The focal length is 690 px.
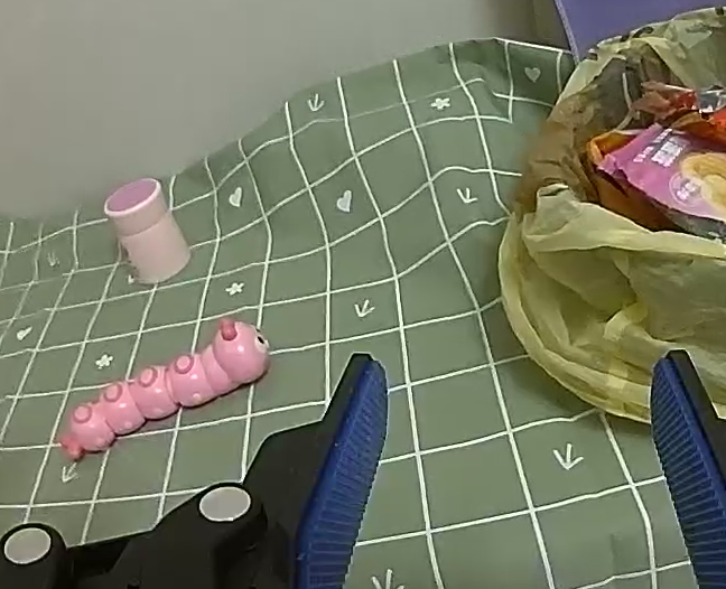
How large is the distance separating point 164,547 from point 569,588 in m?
0.25

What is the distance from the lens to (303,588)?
7.6cm

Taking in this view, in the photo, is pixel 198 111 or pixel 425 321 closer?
pixel 425 321

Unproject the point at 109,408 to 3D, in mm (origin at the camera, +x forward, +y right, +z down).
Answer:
(392, -153, 70)

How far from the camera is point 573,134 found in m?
0.34

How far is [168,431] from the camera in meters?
0.39

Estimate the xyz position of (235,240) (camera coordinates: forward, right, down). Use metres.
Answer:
(0.536, -0.100, -0.040)

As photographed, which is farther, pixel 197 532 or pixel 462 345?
pixel 462 345

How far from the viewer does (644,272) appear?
253mm

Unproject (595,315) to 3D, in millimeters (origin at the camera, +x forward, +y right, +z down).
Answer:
(293, 102, 10)

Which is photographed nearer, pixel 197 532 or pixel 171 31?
pixel 197 532

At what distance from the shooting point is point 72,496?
1.213ft

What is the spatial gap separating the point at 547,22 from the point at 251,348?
0.32 m

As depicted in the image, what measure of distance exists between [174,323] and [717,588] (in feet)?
1.45

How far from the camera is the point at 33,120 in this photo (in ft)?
1.87

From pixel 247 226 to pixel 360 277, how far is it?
0.12m

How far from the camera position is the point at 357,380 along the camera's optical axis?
11.4 cm

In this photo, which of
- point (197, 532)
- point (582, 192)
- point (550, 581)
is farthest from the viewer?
point (582, 192)

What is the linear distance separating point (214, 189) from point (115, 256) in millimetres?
105

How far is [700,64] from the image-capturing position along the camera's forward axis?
35.1 centimetres

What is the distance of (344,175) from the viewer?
49.2 cm

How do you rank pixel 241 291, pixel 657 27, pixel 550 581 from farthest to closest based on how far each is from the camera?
pixel 241 291
pixel 657 27
pixel 550 581

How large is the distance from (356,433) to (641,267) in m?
0.19
